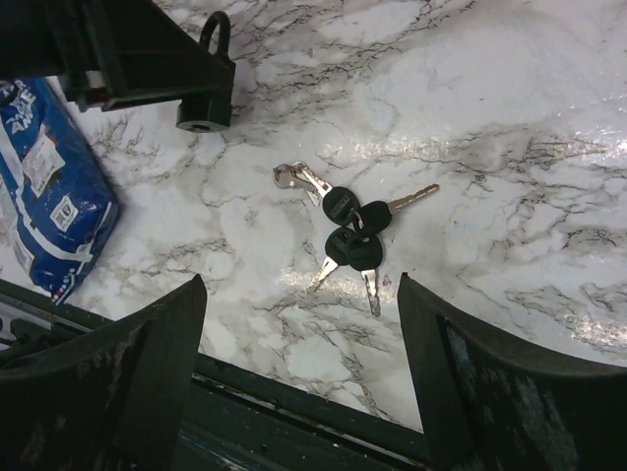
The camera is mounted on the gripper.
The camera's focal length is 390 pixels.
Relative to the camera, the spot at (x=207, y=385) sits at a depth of 38.7cm.
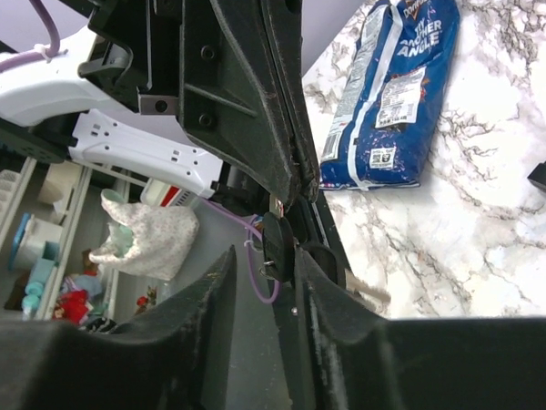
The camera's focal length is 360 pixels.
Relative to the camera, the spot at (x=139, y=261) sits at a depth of 82.6cm.
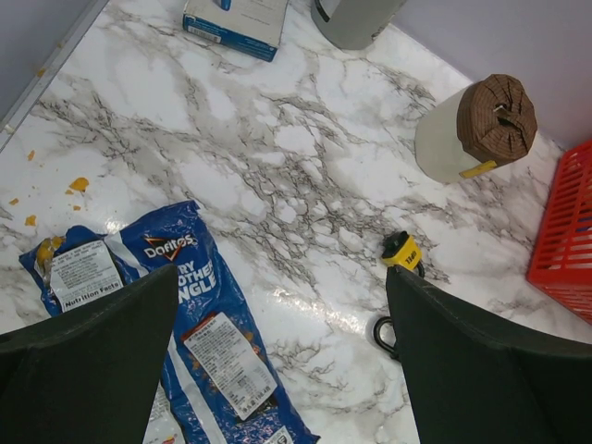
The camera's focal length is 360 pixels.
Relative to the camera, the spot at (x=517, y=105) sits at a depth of 45.0cm.
